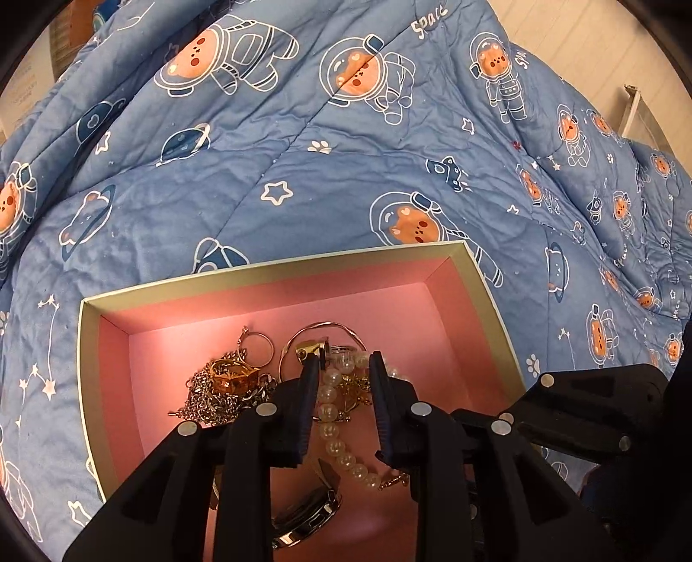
| camera-to-point at (374, 362) distance | 11.1 cm |
| farther item, the point at (363, 330) vs the point at (510, 100) | The point at (510, 100) |
| depth reading for the point at (362, 334) | 15.1 cm |
| estimated depth of the point at (149, 323) | 11.0 cm |
| sensor-to-point at (233, 126) distance | 18.1 cm |
| depth to the point at (539, 130) | 26.3 cm |
